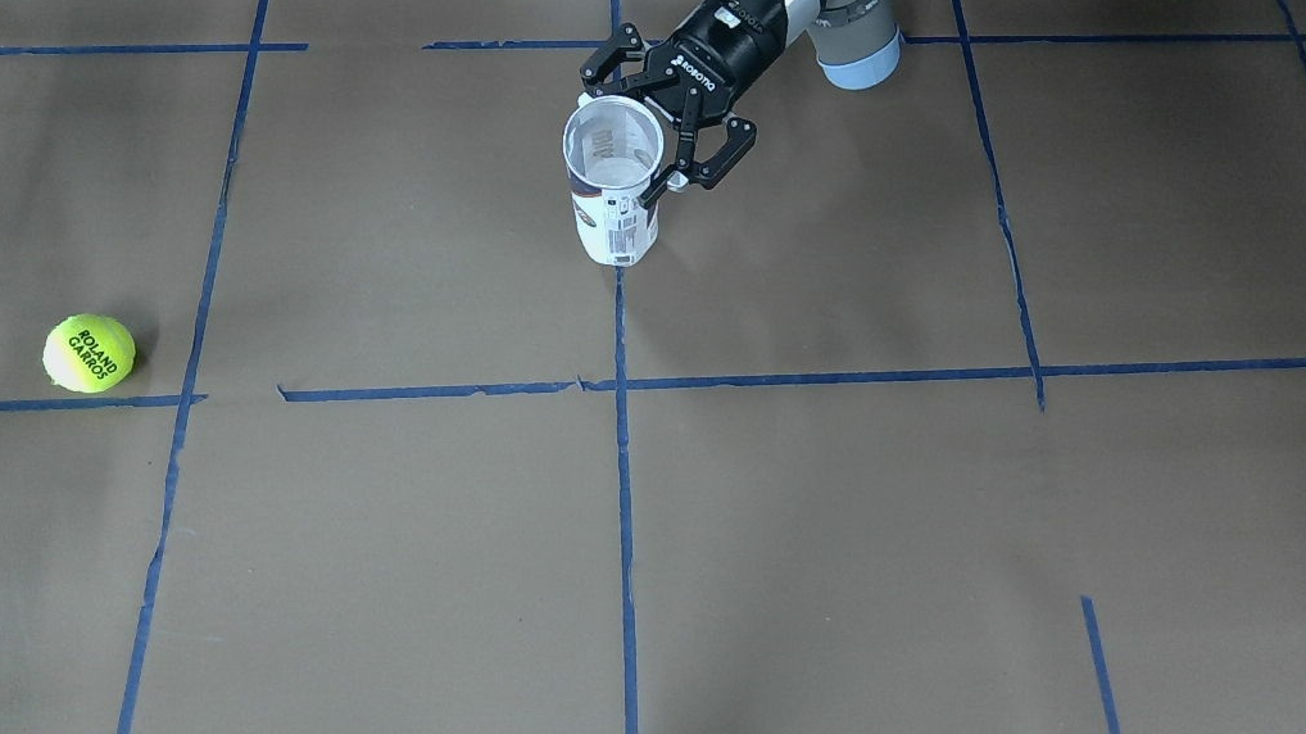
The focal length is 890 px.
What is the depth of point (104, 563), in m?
0.751
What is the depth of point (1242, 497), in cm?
81.5
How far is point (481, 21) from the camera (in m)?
1.004
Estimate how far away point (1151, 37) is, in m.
1.033
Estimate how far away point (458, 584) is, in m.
0.756
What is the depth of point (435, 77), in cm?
96.5
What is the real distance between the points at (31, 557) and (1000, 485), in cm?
84.7
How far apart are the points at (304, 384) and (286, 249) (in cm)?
14.5
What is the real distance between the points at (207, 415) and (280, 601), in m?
0.186
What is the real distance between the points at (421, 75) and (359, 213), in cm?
17.8
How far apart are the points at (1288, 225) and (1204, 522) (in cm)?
34.9
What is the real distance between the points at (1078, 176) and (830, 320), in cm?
33.0
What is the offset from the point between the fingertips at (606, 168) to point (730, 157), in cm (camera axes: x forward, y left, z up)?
-0.8, -9.8, 0.8
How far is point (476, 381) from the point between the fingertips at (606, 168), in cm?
26.1
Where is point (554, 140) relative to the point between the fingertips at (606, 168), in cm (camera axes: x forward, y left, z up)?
24.5, 7.6, 6.1
